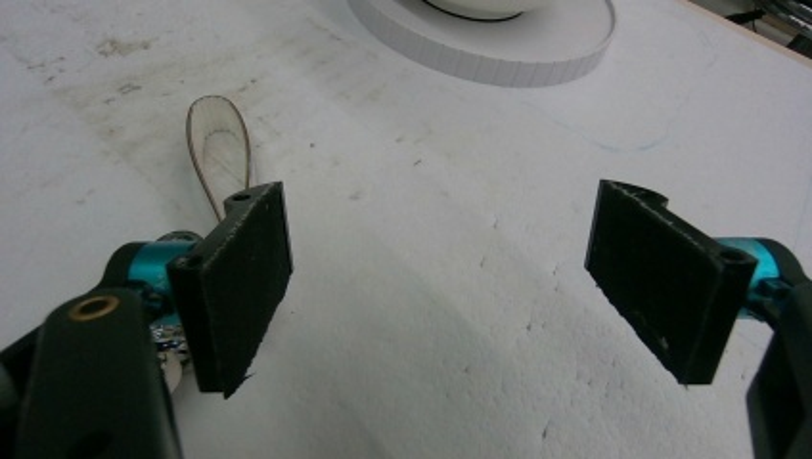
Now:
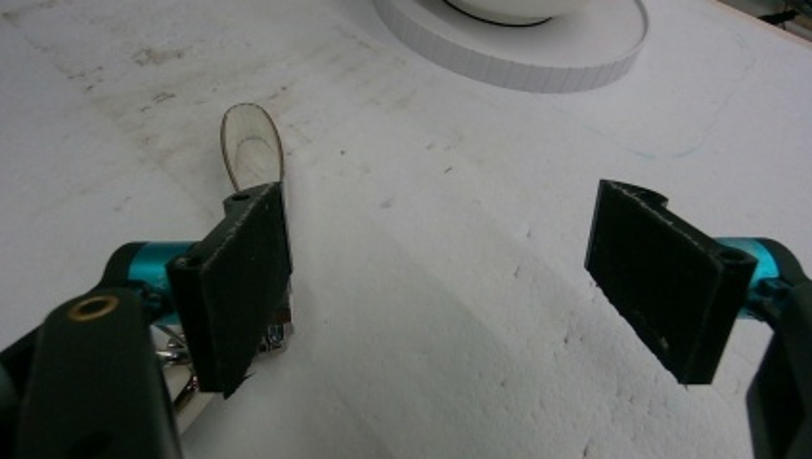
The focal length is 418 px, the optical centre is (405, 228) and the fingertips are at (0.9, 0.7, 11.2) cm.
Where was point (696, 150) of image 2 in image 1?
[658, 143]
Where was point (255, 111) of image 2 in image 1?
[222, 104]
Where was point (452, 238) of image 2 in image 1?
[420, 229]
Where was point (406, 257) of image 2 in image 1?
[374, 248]
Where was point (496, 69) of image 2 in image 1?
[467, 64]
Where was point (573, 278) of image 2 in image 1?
[537, 267]
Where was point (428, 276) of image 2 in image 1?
[395, 266]
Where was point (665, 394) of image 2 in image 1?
[622, 377]
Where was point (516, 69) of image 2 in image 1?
[486, 64]
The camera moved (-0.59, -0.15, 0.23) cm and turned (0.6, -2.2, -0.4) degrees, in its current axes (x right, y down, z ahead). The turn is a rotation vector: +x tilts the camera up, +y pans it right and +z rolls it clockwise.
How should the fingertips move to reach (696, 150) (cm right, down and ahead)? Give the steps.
In image 1: (658, 143)
Lens distortion: small, but the shift is too small to rely on once the turn is undone
Depth ~ 20.2 cm
Right of the camera ~ 14.2 cm
Down from the camera ~ -3.9 cm
From the fingertips = (right, down, depth) - fingertips = (14.2, -3.9, 20.2) - (0.9, 0.7, 11.2) = (13.3, -4.6, 9.0) cm
If I closed now, would that point be between the fingertips? no
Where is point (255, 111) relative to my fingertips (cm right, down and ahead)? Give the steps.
In image 1: (222, 104)
Lens distortion: small
With the camera's turn undone = (222, 104) rotated by (-0.6, 2.2, 0.4) degrees = (242, 109)
Parallax in x = 242 - 255 = -13 px
Pixels from centre = 242 - 405 = -163 px
Depth = (focal length * move right - pixels from centre * move ahead) / parallax = (418 * (-0.59) - (-163) * 0.23) / (-13) = (-246.62 - (-37.49)) / (-13) = -209.13 / (-13) = 16.1 cm
Right of the camera = (x - centre x) * depth / focal length = (255 - 405) * 16.1 / 418 = -5.8 cm
Down from the camera = (y - centre y) * depth / focal length = (111 - 228) * 16.1 / 418 = -4.5 cm
From the fingertips = (right, down, depth) - fingertips = (-5.8, -4.5, 16.1) - (0.9, 0.7, 11.2) = (-6.7, -5.2, 4.9) cm
If I closed now, would that point be between the fingertips? no
